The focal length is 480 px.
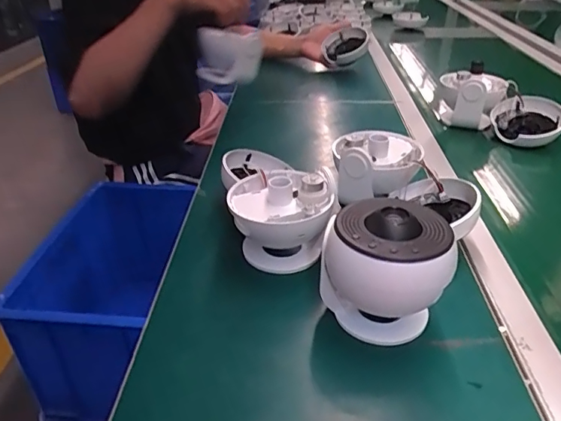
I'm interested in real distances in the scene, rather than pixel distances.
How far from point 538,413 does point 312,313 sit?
212 millimetres

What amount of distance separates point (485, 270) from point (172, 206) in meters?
0.720

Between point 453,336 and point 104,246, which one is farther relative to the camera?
point 104,246

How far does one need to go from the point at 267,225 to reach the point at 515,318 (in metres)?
0.263

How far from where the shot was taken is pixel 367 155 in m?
0.584

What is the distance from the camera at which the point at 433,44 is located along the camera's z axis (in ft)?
6.830

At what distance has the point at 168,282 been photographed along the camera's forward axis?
1.744 feet

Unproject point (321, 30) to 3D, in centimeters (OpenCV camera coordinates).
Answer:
(10.1, -44.6, 117.9)

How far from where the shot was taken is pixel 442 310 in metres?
0.492

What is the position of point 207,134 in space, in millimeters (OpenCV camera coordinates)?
(-178, -187, 1170)

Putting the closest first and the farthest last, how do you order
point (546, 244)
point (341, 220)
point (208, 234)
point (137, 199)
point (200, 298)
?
point (341, 220), point (200, 298), point (208, 234), point (137, 199), point (546, 244)

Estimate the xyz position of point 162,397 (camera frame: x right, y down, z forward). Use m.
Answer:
(-0.103, 0.163, 0.416)

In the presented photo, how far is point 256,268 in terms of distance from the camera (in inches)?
21.80

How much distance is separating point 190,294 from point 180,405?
0.452 ft

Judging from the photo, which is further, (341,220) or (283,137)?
(283,137)

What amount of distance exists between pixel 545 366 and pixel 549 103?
1.846 ft

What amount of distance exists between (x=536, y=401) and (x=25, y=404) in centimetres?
107.0

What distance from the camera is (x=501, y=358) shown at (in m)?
0.429

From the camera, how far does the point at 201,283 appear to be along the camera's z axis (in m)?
0.539

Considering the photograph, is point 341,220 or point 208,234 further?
point 208,234

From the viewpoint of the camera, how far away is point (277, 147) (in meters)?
0.904

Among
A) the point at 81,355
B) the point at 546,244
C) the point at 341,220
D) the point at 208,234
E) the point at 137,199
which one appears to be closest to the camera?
the point at 341,220

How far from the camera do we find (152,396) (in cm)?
41.8
